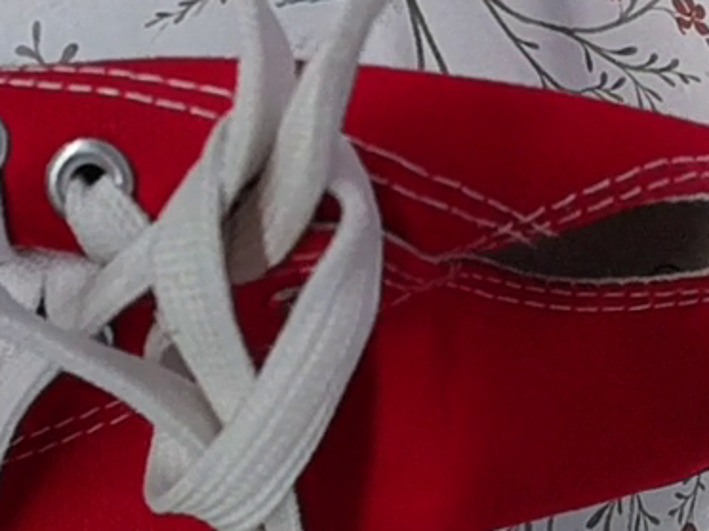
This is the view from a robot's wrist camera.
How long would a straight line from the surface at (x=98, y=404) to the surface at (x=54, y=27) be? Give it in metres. 0.081 m
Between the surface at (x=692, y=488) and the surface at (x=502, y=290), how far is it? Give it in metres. 0.090 m
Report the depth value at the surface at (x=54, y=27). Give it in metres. 0.117 m
